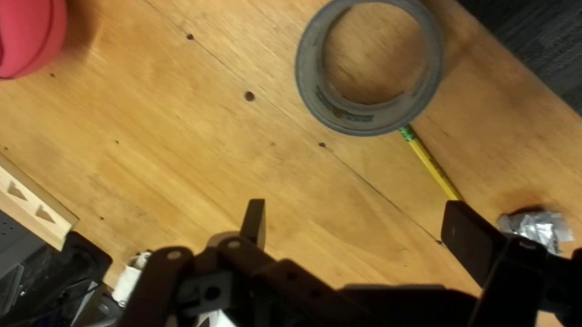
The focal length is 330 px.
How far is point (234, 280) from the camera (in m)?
0.108
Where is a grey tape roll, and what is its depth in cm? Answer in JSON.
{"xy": [358, 119], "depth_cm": 23.7}
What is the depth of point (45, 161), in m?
0.430
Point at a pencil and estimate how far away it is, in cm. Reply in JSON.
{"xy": [417, 144], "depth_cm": 26.4}
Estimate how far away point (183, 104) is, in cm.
32.0
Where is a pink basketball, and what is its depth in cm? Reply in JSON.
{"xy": [33, 18], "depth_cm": 25.2}
